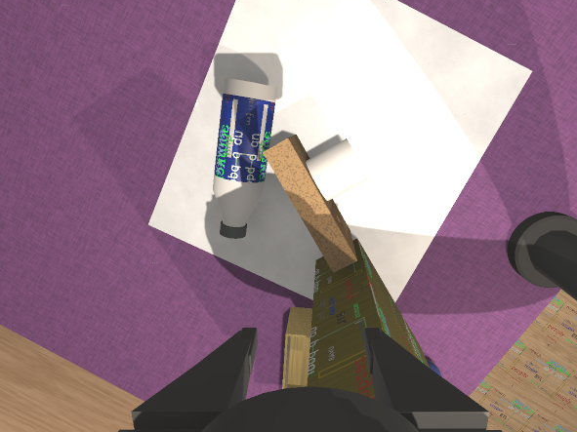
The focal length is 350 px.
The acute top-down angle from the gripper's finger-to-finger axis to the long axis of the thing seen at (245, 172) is 81°.
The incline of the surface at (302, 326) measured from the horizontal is 90°.
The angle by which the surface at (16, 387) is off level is 90°.
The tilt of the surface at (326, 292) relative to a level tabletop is 90°.
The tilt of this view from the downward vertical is 16°.
